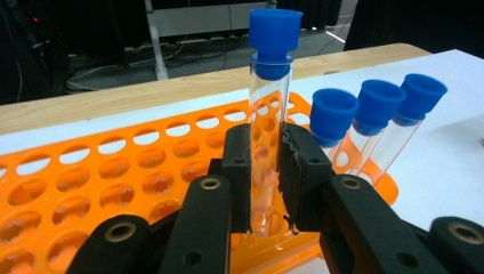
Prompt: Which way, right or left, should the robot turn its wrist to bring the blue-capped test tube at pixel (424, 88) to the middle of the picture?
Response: right

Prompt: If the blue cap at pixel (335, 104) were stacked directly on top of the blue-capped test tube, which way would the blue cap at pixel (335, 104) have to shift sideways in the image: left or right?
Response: right

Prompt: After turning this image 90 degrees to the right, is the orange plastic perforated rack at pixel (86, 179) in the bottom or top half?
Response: top

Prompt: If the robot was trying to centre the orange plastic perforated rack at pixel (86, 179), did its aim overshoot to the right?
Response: yes

